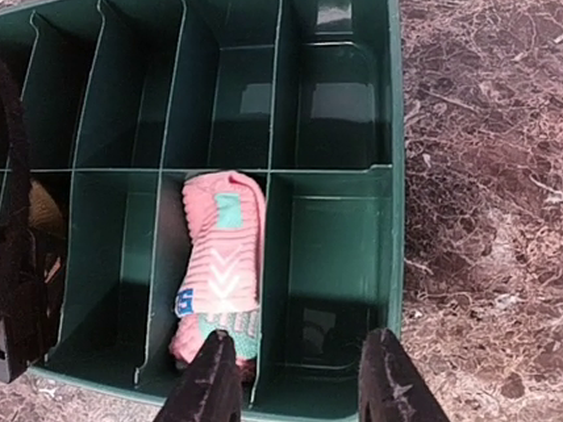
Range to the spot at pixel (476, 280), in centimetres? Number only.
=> 25.5
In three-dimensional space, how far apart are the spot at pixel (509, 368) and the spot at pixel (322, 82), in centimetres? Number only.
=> 22.2
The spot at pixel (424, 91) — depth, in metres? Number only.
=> 0.279
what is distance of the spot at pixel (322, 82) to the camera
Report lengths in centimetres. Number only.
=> 29.2
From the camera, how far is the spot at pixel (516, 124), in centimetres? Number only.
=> 26.3
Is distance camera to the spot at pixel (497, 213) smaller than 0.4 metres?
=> yes
